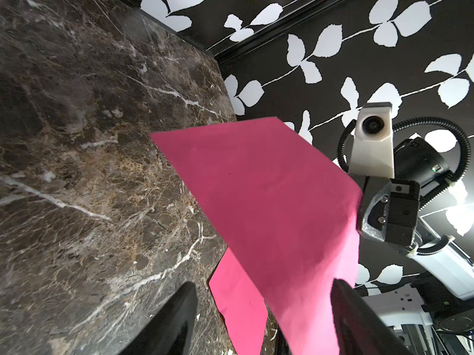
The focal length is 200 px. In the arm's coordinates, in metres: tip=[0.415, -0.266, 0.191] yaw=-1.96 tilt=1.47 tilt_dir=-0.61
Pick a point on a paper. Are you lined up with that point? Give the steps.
Paper: at (239, 301)
Going straight down, the gripper lands at: (44, 335)
Gap right in the image ≈ 0.276 m
Gap up in the image ≈ 0.107 m
Image right, in the arm's axes = (cos(yaw), sin(yaw)) = (cos(-1.96), sin(-1.96)) = (-0.379, -0.925)
Image up, in the arm's axes = (-sin(yaw), cos(yaw)) = (0.925, -0.379)
Move = gap right × image right + gap up × image up = 0.276 × (-0.379, -0.925) + 0.107 × (0.925, -0.379) = (-0.006, -0.296) m
Target = tip + move = (0.415, -0.266) + (-0.006, -0.296) = (0.409, -0.562) m
Length of the move = √((-0.006)² + (-0.296)²) = 0.296 m
Lined up (within 0.02 m)? 0.296 ≥ 0.02, so no
